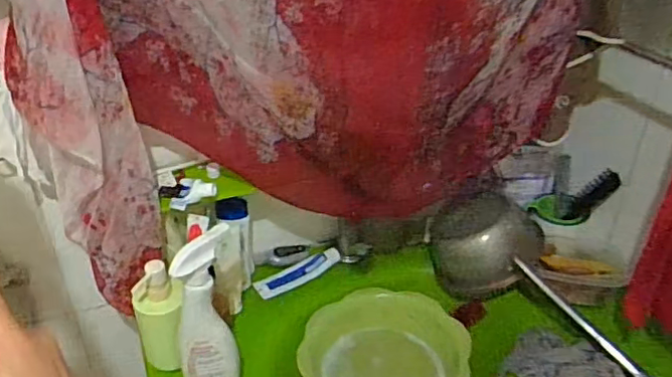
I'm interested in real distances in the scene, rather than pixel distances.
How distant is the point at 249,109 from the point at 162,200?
18.7 cm

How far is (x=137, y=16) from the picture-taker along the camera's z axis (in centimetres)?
74.9

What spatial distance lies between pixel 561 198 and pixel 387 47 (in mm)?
490

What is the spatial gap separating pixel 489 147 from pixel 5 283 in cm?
76.7

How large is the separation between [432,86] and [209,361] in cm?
48.7

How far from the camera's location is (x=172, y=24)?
789 mm

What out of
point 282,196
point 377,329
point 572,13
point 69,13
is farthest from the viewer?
point 377,329

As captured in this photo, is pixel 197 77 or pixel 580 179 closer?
pixel 197 77

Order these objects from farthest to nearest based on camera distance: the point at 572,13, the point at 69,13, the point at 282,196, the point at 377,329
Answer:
the point at 377,329 > the point at 282,196 > the point at 572,13 > the point at 69,13

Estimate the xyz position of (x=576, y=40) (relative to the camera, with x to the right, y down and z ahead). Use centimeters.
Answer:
(32.3, -20.0, 84.0)

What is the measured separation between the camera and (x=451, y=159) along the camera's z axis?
0.91 meters

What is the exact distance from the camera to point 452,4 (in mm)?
797

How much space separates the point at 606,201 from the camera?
1042 mm

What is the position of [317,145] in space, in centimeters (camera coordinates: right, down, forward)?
(-2.9, -6.4, 88.2)

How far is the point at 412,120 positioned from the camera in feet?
2.87

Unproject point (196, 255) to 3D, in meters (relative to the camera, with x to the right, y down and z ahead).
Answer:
(-0.170, 0.082, 0.711)

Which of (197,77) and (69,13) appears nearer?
(69,13)

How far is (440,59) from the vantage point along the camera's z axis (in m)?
0.83

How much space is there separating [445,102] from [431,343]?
1.313 feet

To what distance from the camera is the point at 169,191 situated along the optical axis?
2.846 ft

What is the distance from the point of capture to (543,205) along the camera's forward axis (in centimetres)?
107.1

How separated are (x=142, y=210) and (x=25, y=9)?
0.992 feet

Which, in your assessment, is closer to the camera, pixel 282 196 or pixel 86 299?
pixel 282 196
